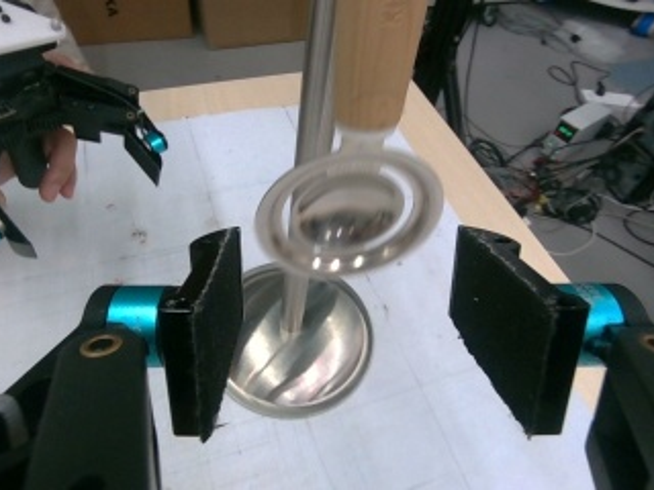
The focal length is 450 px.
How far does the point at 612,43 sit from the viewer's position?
7.004ft

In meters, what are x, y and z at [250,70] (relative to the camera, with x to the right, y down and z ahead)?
(-0.299, -0.679, 1.708)

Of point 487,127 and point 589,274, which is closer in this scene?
point 589,274

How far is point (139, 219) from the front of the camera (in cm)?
44.5

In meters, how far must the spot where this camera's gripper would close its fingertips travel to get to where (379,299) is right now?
0.32

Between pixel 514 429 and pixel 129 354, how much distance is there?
373 millimetres

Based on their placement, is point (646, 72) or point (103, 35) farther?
point (646, 72)

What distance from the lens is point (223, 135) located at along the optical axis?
0.53 m

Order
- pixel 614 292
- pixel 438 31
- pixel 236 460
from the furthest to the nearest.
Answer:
pixel 438 31 > pixel 236 460 > pixel 614 292

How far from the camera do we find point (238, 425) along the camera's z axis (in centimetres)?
33.7

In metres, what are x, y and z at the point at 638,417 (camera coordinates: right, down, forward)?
(0.040, 0.022, 0.059)

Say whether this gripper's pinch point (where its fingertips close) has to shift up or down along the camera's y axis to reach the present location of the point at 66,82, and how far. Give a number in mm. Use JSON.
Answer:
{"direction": "up", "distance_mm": 117}

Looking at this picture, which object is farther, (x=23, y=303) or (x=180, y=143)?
(x=180, y=143)

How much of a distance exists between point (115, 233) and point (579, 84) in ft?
6.70

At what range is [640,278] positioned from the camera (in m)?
1.32

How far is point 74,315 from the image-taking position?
375 millimetres

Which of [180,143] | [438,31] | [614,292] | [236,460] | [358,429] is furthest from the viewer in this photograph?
[438,31]

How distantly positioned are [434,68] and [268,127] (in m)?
0.97

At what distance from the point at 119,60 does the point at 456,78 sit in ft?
4.08

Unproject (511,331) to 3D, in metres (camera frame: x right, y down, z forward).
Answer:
(0.033, 0.016, 0.082)

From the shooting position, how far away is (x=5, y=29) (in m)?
0.24

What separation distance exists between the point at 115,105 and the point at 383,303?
10.95 inches

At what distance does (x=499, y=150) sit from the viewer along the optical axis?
62.49 inches

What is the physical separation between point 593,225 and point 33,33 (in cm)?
155.4

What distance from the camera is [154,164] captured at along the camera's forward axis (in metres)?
0.31

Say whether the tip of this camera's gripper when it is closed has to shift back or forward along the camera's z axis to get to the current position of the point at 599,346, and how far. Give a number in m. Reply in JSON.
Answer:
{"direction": "back", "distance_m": 0.038}

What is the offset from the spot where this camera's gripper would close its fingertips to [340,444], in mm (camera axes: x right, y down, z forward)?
(7, 146, 227)
